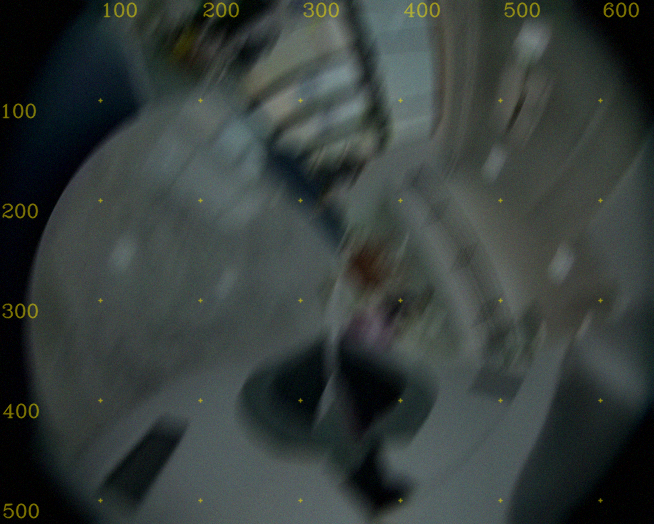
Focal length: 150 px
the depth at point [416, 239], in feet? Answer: Roughly 12.9 ft.
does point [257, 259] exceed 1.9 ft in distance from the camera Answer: No.
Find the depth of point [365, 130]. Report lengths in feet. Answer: Roughly 9.9 ft.
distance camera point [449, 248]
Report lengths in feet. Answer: Roughly 11.3 ft.
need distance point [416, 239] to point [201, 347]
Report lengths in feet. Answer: Roughly 15.2 ft.
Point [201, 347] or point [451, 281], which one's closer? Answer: Point [201, 347].
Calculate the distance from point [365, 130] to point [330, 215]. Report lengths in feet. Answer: Roughly 12.0 ft.
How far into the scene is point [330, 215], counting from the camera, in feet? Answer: Roughly 3.0 ft.
